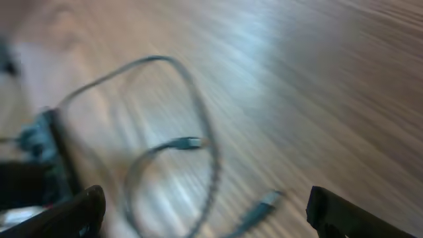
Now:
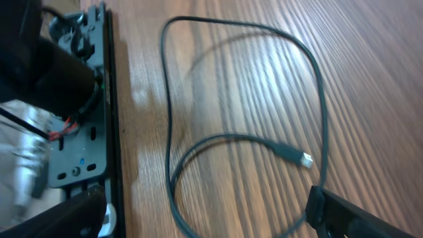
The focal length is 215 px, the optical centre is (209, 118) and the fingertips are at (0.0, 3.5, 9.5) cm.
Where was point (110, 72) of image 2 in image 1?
[63, 154]
